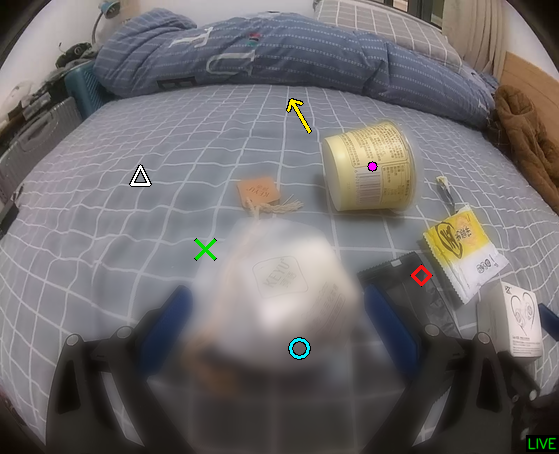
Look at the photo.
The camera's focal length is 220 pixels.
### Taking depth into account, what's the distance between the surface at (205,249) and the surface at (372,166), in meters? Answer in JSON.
{"value_m": 0.136}

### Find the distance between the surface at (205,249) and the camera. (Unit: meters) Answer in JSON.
{"value_m": 0.153}

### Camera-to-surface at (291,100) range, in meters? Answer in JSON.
{"value_m": 0.425}

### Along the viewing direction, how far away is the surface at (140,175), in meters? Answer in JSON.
{"value_m": 0.218}

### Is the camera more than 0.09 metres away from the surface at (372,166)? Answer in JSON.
{"value": true}

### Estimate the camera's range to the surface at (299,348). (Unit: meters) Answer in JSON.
{"value_m": 0.090}

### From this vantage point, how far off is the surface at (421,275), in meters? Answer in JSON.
{"value_m": 0.139}

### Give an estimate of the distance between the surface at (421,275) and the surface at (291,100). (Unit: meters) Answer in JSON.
{"value_m": 0.443}

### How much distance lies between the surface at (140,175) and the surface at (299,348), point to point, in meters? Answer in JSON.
{"value_m": 0.251}

